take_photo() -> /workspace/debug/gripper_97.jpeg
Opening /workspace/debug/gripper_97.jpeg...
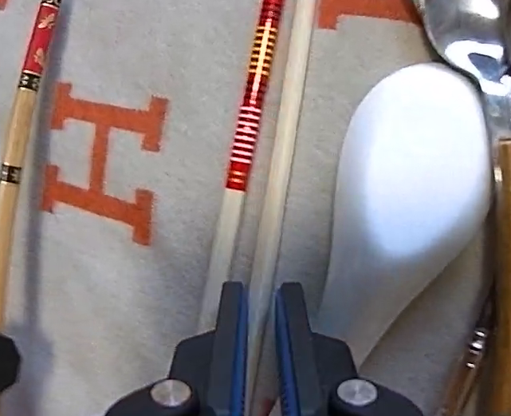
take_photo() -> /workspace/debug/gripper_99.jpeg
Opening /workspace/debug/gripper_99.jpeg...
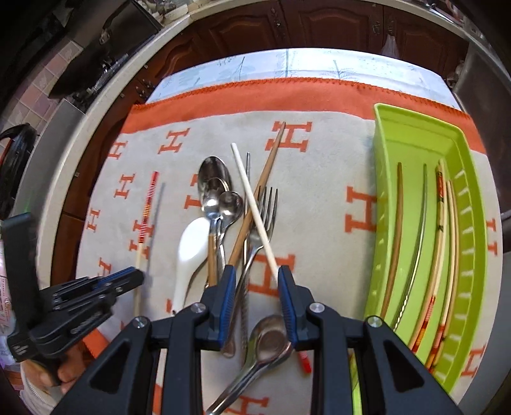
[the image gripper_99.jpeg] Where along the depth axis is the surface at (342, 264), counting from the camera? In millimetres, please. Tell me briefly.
The depth of the surface at (342, 264) is 147 millimeters.
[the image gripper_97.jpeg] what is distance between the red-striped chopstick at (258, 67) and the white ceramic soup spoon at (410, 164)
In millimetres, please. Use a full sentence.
The distance from the red-striped chopstick at (258, 67) to the white ceramic soup spoon at (410, 164) is 49 millimeters.
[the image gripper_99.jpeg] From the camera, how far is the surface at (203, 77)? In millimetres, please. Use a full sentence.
The camera sees the surface at (203, 77) at a depth of 298 millimeters.
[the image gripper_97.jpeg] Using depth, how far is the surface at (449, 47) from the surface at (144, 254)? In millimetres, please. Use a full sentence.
The distance separating the surface at (449, 47) and the surface at (144, 254) is roughly 99 millimeters.
